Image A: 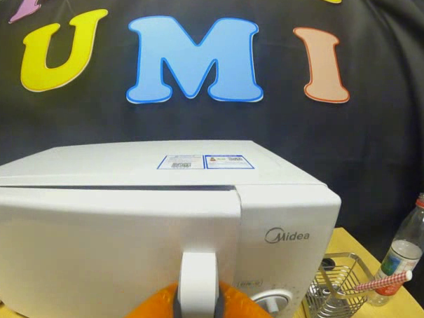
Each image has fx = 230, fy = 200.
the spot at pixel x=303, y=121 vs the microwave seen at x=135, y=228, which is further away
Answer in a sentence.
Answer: As for the spot at pixel x=303, y=121 and the microwave seen at x=135, y=228, the farther away is the spot at pixel x=303, y=121.
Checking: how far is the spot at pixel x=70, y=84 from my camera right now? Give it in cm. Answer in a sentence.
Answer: The scene depth at the spot at pixel x=70, y=84 is 51.9cm.
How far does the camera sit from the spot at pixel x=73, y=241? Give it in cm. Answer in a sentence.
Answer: The picture puts the spot at pixel x=73, y=241 at a depth of 12.0cm.
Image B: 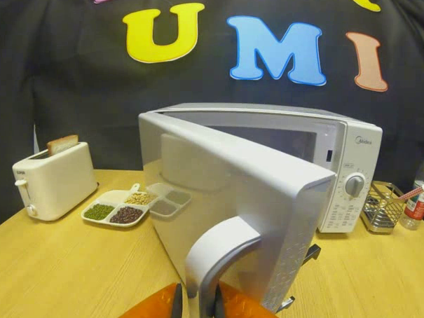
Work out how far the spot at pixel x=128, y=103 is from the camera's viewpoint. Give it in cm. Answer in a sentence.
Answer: From the look of it, the spot at pixel x=128, y=103 is 77.9cm from the camera.
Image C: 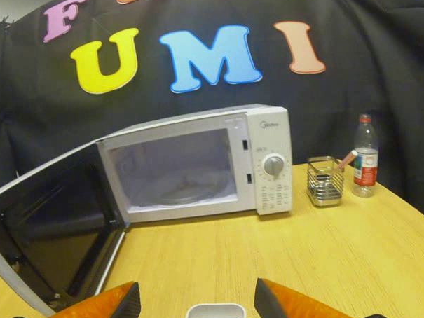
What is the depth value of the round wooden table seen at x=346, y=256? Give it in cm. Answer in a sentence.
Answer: The estimated depth of the round wooden table seen at x=346, y=256 from the camera is 29.0cm.
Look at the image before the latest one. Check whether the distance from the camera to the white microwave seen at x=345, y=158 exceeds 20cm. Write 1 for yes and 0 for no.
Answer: 1
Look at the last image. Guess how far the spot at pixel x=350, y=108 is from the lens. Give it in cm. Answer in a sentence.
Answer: Along the camera's viewing axis, the spot at pixel x=350, y=108 is 79.8cm out.
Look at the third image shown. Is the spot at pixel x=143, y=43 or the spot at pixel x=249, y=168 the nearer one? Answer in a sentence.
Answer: Looking at the spot at pixel x=143, y=43 and the spot at pixel x=249, y=168, what sits nearer the lens is the spot at pixel x=249, y=168.
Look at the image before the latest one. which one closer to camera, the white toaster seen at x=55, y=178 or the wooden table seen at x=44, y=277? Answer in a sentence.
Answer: Between the white toaster seen at x=55, y=178 and the wooden table seen at x=44, y=277, the one more in the foreground is the wooden table.
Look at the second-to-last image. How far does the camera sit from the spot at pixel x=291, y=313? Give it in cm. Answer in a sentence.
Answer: From where the picture was taken, the spot at pixel x=291, y=313 is about 21.4cm away.
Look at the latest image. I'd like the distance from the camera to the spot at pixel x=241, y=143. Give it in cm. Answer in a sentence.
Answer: The estimated depth of the spot at pixel x=241, y=143 from the camera is 42.4cm.
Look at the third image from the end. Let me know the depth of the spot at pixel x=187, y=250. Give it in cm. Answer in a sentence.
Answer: The camera is separated from the spot at pixel x=187, y=250 by 12.3cm.
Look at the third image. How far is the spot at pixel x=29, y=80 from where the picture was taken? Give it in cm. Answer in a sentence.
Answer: The camera sees the spot at pixel x=29, y=80 at a depth of 75.3cm.
